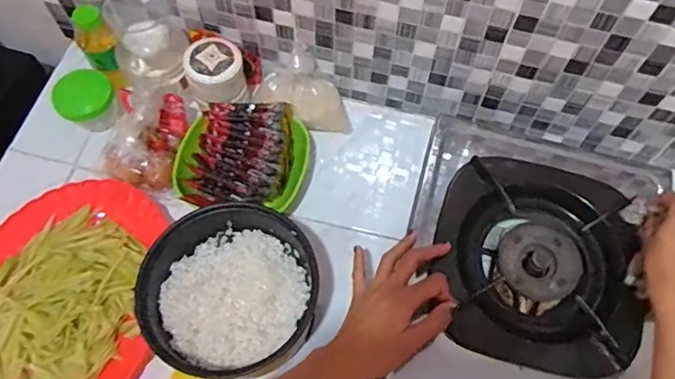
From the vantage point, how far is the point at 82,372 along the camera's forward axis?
600 mm

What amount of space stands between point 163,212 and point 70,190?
4.43 inches

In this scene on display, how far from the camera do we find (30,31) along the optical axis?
107.7 cm

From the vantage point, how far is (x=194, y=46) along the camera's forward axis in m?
0.69

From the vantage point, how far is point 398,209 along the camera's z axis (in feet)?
2.32

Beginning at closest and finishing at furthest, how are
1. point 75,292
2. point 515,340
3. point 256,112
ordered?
point 515,340 < point 75,292 < point 256,112

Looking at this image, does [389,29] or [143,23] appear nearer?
[389,29]

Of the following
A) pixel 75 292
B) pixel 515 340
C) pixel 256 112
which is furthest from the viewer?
pixel 256 112

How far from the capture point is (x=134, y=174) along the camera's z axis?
68.3 centimetres

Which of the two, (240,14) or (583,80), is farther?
(240,14)

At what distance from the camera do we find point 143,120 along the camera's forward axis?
2.197 feet

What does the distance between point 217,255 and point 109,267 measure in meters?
0.13

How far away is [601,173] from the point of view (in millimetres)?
778

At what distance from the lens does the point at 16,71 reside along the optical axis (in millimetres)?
881

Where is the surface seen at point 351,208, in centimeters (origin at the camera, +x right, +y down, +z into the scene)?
(1.9, 2.4, 71.3)

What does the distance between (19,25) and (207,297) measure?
769 millimetres

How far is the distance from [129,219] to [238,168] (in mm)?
152

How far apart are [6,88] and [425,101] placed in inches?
25.65

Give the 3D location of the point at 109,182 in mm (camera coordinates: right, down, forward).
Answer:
(-269, -9, 680)

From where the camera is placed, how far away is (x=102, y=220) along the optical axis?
0.68 m

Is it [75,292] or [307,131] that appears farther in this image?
[307,131]

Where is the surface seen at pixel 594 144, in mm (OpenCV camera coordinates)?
(349, -62, 724)

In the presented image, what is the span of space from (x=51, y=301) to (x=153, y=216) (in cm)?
13.8
